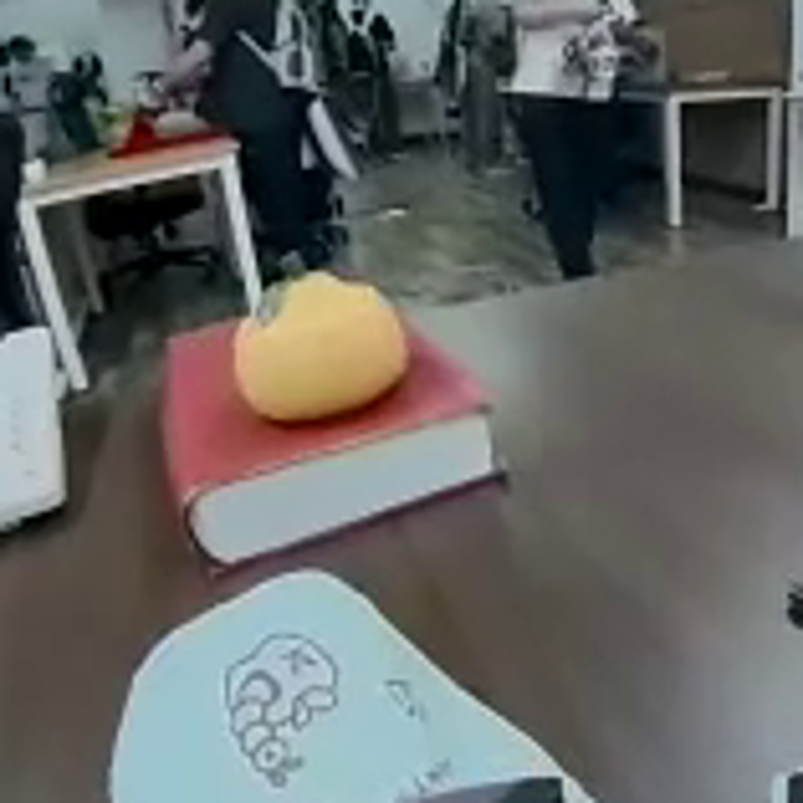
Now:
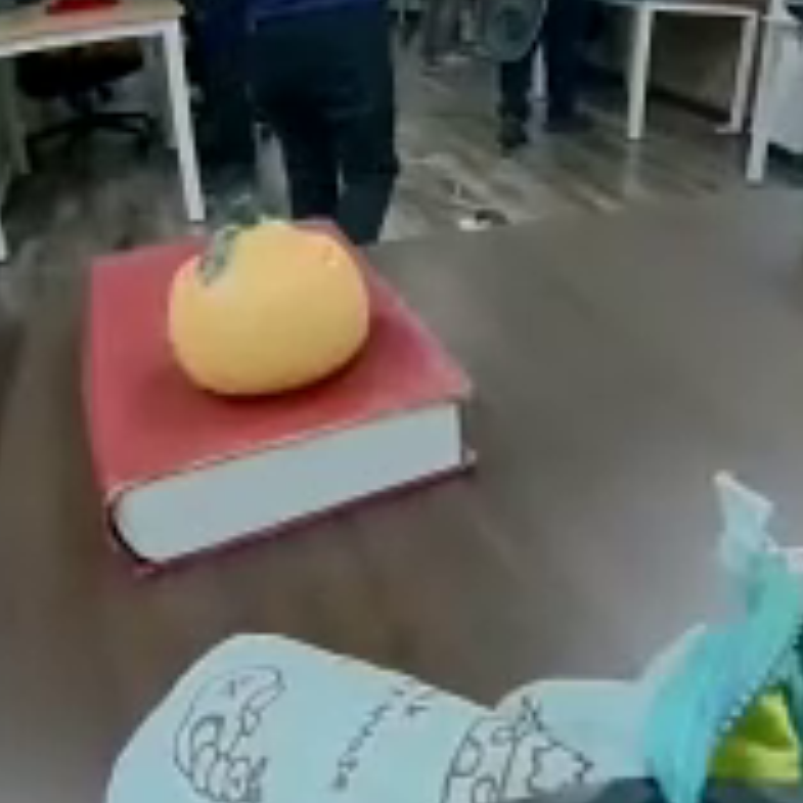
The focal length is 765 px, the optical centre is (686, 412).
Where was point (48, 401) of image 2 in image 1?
[129, 461]
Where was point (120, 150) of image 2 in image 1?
[188, 283]
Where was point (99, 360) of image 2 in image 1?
[176, 401]
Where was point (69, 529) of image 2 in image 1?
[148, 551]
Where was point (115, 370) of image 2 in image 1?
[189, 407]
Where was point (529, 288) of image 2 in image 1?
[554, 334]
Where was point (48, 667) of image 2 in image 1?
[130, 649]
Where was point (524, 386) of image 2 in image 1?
[550, 410]
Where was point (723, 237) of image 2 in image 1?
[737, 278]
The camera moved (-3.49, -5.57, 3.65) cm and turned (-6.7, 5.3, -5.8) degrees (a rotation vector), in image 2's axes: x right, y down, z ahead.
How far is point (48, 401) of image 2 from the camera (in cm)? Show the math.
Same point in image 1: (129, 461)
Lens distortion: too large to triangulate
Depth ≈ 39.2 cm
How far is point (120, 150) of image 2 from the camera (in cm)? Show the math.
Same point in image 1: (188, 283)
Lens distortion: too large to triangulate
Depth ≈ 304.0 cm
